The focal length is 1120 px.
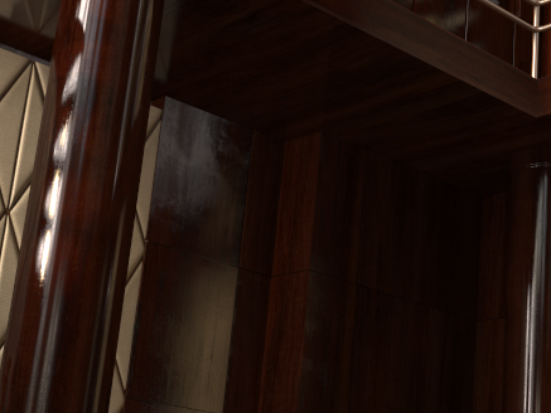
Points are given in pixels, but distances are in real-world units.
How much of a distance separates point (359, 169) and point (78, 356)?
6.95 feet

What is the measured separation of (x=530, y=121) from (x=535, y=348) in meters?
0.90

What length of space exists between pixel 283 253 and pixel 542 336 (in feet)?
3.66

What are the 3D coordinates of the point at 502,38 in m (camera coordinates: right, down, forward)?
(1.09, -0.81, 5.35)

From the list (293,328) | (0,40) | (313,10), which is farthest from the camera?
(293,328)

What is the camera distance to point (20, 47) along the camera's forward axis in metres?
4.21

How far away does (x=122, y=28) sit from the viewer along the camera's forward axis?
10.8 feet

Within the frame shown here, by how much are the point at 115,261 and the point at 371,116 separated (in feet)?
5.60

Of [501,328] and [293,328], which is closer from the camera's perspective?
[293,328]

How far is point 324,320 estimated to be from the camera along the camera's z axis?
179 inches

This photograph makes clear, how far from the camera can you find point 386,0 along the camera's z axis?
3900mm

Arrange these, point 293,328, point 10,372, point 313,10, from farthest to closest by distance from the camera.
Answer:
1. point 293,328
2. point 313,10
3. point 10,372

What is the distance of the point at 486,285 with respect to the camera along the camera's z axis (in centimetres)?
520

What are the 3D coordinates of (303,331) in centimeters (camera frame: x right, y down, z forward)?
(11, 50, 448)

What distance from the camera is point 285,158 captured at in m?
4.87

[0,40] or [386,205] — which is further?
[386,205]

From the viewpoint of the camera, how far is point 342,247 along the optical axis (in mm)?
4691

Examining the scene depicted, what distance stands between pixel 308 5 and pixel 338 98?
2.53 feet

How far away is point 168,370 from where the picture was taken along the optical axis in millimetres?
4305

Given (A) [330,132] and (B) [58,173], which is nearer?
(B) [58,173]

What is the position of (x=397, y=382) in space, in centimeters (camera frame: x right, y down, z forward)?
(52, 75, 478)

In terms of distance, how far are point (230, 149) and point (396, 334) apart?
107 cm

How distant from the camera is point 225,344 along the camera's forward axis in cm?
450
